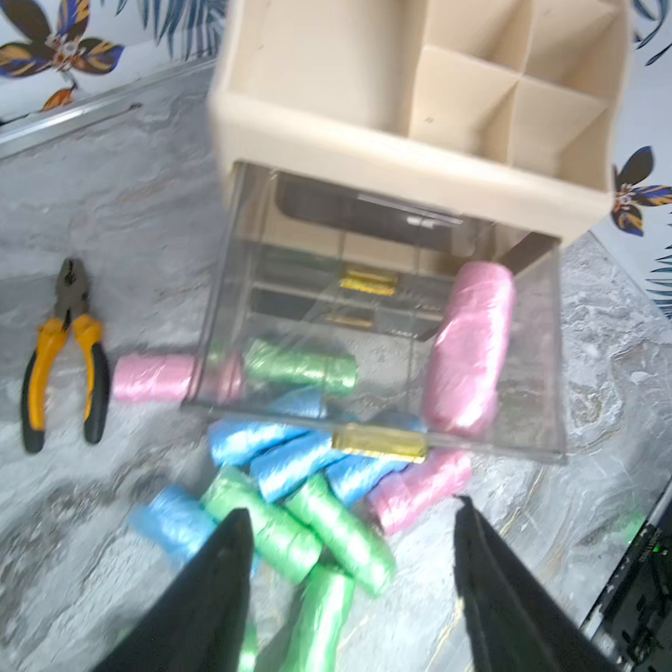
**Question:** Which has less clearance from the photo's top edge, the green roll seen at (362, 554) or the pink roll seen at (471, 344)?
**Answer:** the pink roll

**Question:** From the viewpoint of someone looking back toward the camera, is the green roll seen at (362, 554) left of the pink roll seen at (471, 344)?
**Answer:** no

**Question:** If someone wants the gripper to back off from the pink roll seen at (471, 344), which way, right or left, should they move it in the camera's view?
**Answer:** left

**Question:** If a waterline drawn on the image rose steadily from its bottom edge, which of the pink roll seen at (471, 344) or the green roll seen at (362, 554) would it reach first?
**Answer:** the green roll

